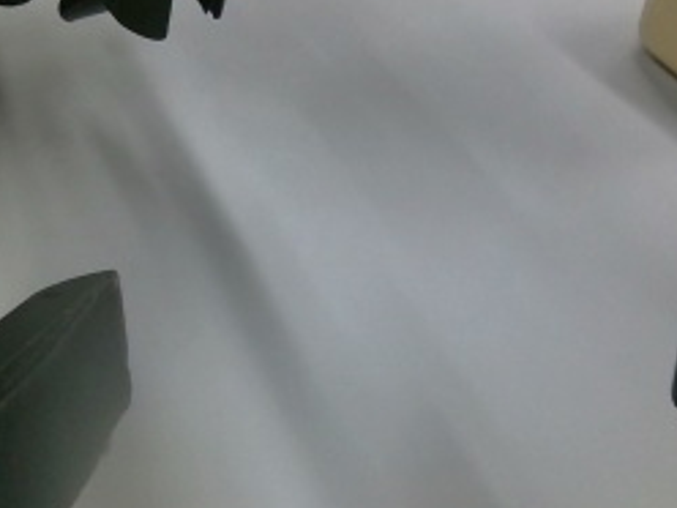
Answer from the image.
The spot at pixel x=601, y=230 lies at roughly 22 cm from the camera.
The depth of the spot at pixel x=47, y=430 is 7 cm.
Looking through the camera, the spot at pixel x=446, y=432 is about 18 cm away.
The spot at pixel x=642, y=110 and the spot at pixel x=479, y=83 sit about 7 cm from each other.
From where the picture was taken, the spot at pixel x=353, y=495 is about 17 cm away.
Taking depth into account, the spot at pixel x=591, y=340 and the spot at pixel x=446, y=432 are 6 cm apart.
